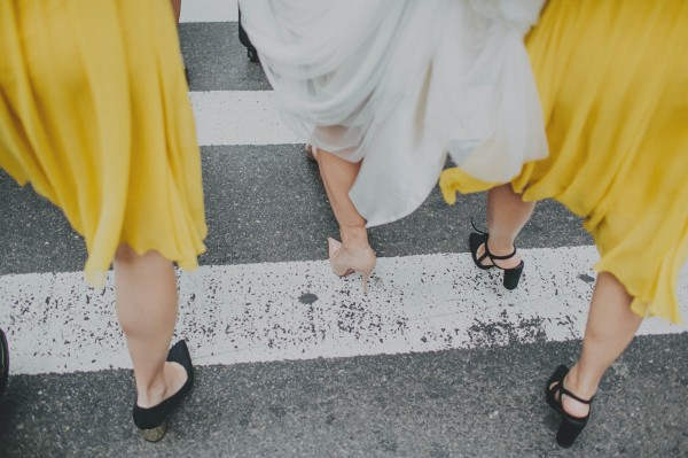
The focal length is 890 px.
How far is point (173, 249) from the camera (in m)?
1.629
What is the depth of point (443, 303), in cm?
222.1
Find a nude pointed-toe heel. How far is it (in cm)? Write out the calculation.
Location: (351, 261)
Endpoints: (328, 249), (372, 271)
Size in the image = sqrt((372 - 328)^2 + (271 - 249)^2) = 49 px
True size ≈ 12.0 cm
Depth = focal length * true size / size in the image = 890 * 12.0 / 49 = 218.0 cm
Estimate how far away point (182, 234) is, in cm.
163.0
